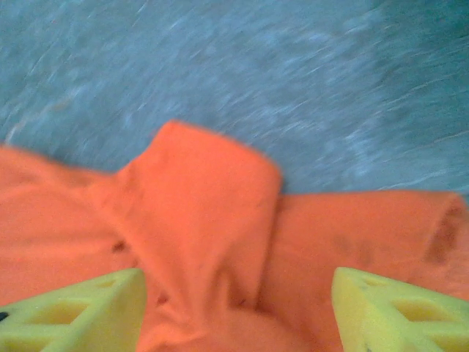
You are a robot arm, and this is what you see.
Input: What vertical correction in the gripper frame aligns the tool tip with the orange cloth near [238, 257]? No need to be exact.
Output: down 0.05 metres
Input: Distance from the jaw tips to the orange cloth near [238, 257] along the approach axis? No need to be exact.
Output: about 0.06 metres
